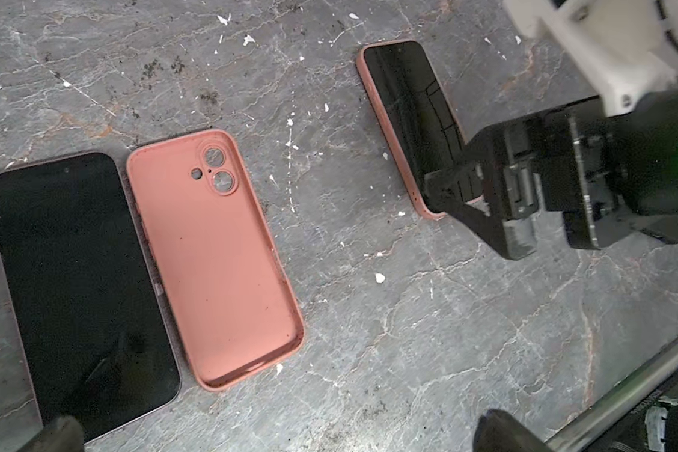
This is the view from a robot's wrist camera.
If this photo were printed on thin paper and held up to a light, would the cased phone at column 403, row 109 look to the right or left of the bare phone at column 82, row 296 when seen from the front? right
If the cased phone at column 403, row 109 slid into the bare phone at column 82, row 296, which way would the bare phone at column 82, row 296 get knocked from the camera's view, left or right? left
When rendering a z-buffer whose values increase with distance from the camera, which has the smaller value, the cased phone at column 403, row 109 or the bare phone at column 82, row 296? the bare phone
